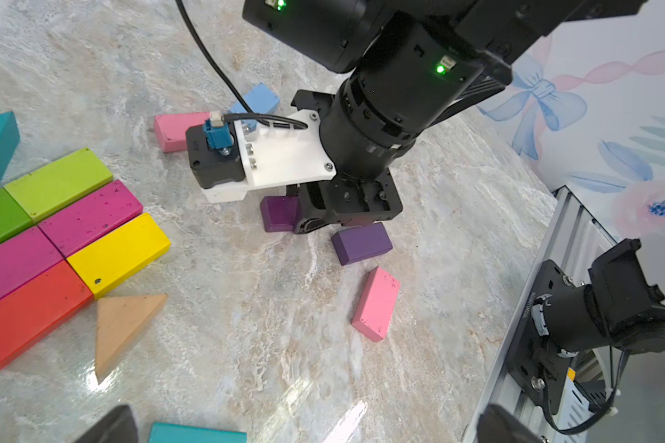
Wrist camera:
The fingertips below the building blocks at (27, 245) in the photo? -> Yes.
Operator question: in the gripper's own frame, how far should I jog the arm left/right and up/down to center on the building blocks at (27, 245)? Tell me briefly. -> Go 18.0 cm to the left and 3.2 cm down.
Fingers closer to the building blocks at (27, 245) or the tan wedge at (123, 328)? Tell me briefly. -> The tan wedge is nearest.
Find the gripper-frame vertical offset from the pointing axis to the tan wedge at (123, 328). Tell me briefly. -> Shift 7.0 cm down.
